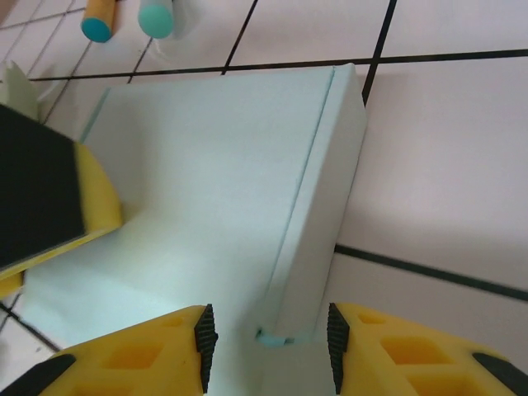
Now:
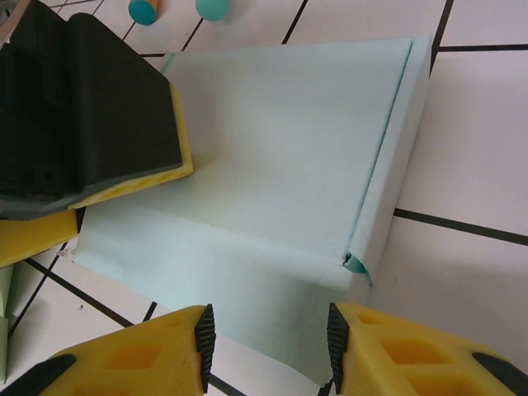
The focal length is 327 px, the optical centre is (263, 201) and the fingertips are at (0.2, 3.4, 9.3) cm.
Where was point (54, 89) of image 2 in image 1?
out of view
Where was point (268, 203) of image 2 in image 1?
[185, 258]
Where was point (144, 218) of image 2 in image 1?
[77, 273]
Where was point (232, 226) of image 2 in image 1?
[151, 283]
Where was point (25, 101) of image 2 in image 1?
out of view
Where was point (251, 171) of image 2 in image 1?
[175, 221]
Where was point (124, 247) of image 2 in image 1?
[64, 299]
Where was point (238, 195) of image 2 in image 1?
[158, 249]
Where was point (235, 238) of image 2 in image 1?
[154, 297]
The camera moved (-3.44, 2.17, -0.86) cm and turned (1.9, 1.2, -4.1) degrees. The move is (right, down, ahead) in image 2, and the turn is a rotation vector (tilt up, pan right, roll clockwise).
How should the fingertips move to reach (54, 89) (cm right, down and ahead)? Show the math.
In image 1: out of view, so can't triangulate
Depth by eye ≈ 9.1 cm
Right of the camera = (x - centre x) * depth / focal length = (54 - 263) * 9.1 / 327 = -5.8 cm
Down from the camera = (y - centre y) * depth / focal length = (89 - 201) * 9.1 / 327 = -3.1 cm
Offset = (right, down, depth) - fingertips = (-5.8, -3.1, 9.1) - (0.2, 3.4, 9.3) = (-6.0, -6.5, -0.2) cm
Between the fingers? no
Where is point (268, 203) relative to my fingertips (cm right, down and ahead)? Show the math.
In image 1: (185, 258)
Lens distortion: small
Without the rotation = (185, 258) rotated by (-1.9, -1.2, 4.1) degrees = (173, 264)
Disparity in x = 173 - 268 = -95 px
Pixels from centre = 173 - 263 = -90 px
Depth = (focal length * move right - pixels from centre * move ahead) / disparity = (327 * (-3.44) - (-90) * (-0.86)) / (-95) = (-1124.88 - 77.4) / (-95) = -1202.28 / (-95) = 12.7 cm
Right of the camera = (x - centre x) * depth / focal length = (268 - 263) * 12.7 / 327 = 0.2 cm
Down from the camera = (y - centre y) * depth / focal length = (203 - 201) * 12.7 / 327 = 0.1 cm
Offset = (right, down, depth) - fingertips = (0.2, 0.1, 12.7) - (0.2, 3.4, 9.3) = (0.0, -3.3, 3.4) cm
Between the fingers? no
